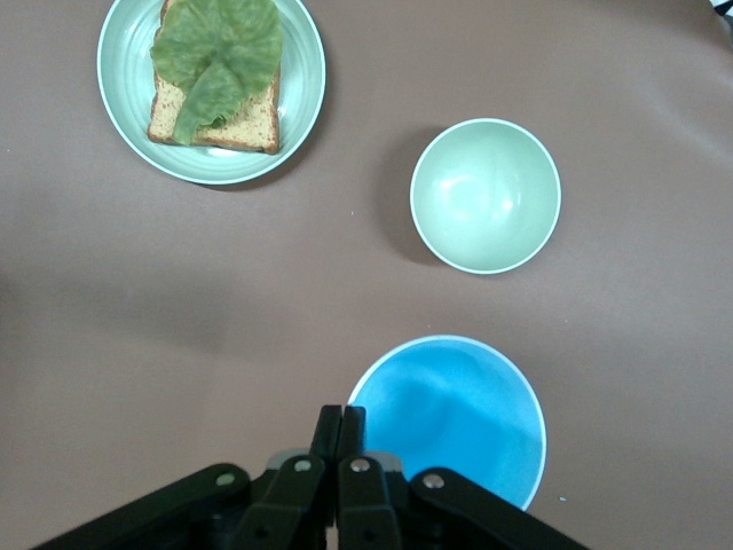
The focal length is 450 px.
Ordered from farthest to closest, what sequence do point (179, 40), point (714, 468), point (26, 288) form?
point (714, 468) > point (26, 288) > point (179, 40)

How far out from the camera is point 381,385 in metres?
0.215

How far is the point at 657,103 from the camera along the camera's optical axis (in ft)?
1.473

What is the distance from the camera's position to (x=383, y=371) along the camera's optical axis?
204mm

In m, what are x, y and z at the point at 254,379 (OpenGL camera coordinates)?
(-0.115, -0.100, -0.442)

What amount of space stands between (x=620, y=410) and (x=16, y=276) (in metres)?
0.624

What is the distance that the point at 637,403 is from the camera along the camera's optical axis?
47.3 centimetres

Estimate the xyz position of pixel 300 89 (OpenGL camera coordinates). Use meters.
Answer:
(-0.065, 0.179, -0.416)

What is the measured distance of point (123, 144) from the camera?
416 mm

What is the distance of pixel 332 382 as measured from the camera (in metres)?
0.448

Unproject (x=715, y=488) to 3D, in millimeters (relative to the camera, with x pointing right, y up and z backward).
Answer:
(381, -231, -488)

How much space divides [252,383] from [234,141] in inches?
9.14

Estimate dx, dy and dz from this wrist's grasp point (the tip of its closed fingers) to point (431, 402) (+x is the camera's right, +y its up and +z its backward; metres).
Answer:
(0.040, 0.002, -0.052)

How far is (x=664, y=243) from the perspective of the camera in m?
0.461

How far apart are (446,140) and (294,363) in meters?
0.257

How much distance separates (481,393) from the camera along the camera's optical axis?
19.4cm

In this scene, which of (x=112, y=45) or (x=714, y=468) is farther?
(x=714, y=468)

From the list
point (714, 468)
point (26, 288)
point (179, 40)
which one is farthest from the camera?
point (714, 468)

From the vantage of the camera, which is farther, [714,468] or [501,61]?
[714,468]

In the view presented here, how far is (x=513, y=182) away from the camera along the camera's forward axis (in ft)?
1.393

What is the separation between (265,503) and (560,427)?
450 millimetres

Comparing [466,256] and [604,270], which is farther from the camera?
[604,270]

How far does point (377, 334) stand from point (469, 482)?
33.8cm

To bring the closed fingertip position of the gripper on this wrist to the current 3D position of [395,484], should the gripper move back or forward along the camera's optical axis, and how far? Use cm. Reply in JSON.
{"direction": "back", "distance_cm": 4.6}

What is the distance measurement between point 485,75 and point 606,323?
0.931 feet

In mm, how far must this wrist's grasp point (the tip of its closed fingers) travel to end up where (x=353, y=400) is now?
22

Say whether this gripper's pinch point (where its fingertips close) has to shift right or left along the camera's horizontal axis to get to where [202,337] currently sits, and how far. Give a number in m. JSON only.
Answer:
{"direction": "left", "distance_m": 0.155}
